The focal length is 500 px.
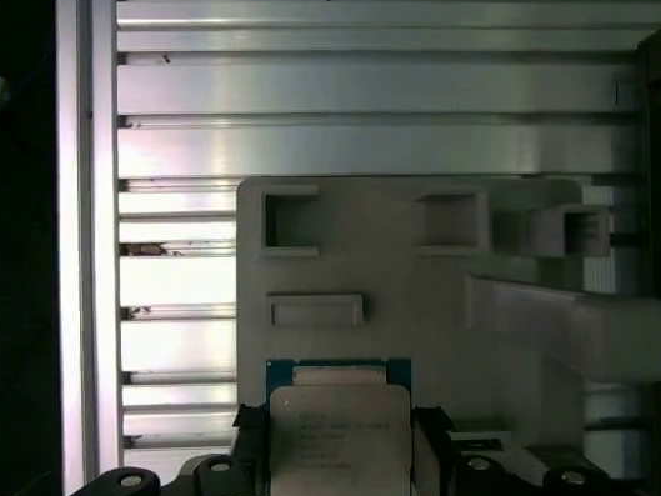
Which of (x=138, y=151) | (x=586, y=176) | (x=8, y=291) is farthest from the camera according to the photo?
(x=8, y=291)

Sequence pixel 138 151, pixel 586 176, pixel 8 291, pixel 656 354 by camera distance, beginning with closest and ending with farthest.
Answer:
1. pixel 656 354
2. pixel 138 151
3. pixel 586 176
4. pixel 8 291

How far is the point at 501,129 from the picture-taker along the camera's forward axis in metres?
0.32

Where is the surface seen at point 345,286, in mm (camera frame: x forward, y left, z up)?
(305, -9, -24)

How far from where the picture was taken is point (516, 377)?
1.034 feet

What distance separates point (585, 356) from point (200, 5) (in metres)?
0.28

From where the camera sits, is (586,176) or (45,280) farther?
(45,280)

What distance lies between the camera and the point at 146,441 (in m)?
0.30

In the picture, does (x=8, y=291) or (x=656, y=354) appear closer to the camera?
(x=656, y=354)

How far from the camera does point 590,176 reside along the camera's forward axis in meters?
0.32

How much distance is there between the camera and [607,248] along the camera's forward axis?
0.28 meters

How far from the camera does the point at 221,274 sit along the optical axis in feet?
1.00

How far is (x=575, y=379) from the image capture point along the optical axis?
31.9cm

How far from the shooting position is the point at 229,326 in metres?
0.30

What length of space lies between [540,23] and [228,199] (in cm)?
23.1

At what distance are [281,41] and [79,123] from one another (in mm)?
135

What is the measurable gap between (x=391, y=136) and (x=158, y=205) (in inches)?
5.99

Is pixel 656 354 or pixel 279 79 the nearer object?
pixel 656 354

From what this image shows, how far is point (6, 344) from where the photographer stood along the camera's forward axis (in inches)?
41.99

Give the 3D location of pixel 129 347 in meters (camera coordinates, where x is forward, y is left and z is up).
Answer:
(0.301, 0.124, -0.062)

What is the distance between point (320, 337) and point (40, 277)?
998 mm

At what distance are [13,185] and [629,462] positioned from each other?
1191mm

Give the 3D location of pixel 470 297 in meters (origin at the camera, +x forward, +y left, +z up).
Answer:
(0.309, -0.086, -0.031)
